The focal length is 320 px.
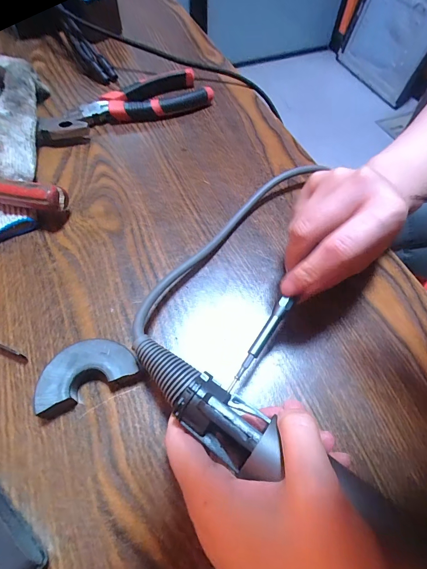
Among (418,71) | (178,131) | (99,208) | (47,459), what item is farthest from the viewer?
(418,71)

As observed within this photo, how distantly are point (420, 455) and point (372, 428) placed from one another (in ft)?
0.091

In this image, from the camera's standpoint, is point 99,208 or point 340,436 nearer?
point 340,436

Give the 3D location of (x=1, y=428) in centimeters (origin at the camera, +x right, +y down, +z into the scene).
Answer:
(-12.6, 8.6, 18.9)

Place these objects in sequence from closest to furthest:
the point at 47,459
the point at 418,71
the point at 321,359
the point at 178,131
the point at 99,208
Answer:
the point at 47,459 → the point at 321,359 → the point at 99,208 → the point at 178,131 → the point at 418,71

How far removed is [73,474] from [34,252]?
165mm

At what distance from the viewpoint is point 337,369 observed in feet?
0.702

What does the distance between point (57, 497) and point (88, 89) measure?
0.403 m

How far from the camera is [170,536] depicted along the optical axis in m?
0.166

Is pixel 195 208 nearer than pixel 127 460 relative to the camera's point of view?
No

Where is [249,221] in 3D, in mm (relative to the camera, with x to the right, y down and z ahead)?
(32, -56, 279)

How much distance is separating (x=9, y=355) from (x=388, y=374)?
0.833ft

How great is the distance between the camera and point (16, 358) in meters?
0.210

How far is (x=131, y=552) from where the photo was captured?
0.162m

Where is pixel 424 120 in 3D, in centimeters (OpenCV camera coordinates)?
(17.8, -13.9, 26.8)

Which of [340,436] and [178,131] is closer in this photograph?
[340,436]

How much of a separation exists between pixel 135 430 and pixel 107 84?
1.253 feet

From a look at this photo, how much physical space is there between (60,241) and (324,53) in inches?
80.07

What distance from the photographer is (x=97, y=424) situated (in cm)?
19.3

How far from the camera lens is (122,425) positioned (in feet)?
0.634

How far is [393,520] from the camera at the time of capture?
0.146m

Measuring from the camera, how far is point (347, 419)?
20.1 cm

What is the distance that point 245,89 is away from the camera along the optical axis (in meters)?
0.380
